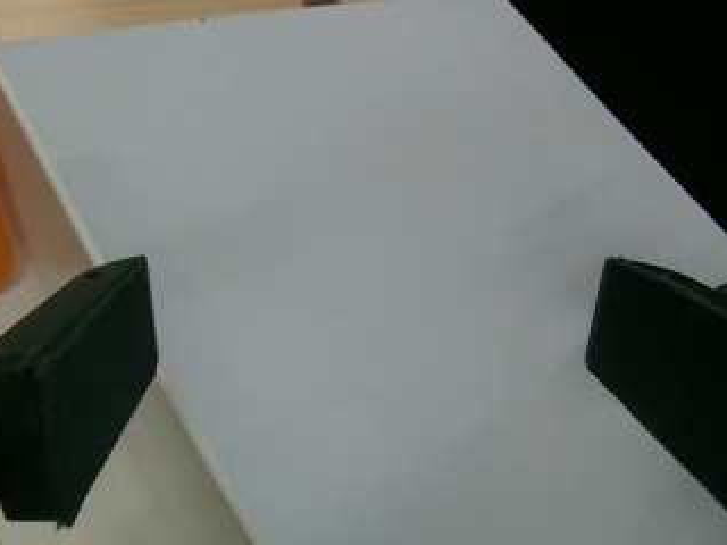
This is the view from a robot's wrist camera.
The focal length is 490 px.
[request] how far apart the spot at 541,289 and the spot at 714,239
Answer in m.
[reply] 0.269
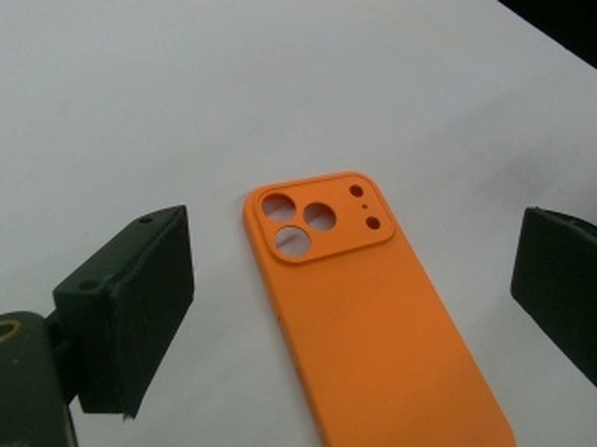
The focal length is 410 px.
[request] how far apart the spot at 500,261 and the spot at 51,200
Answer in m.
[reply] 0.231
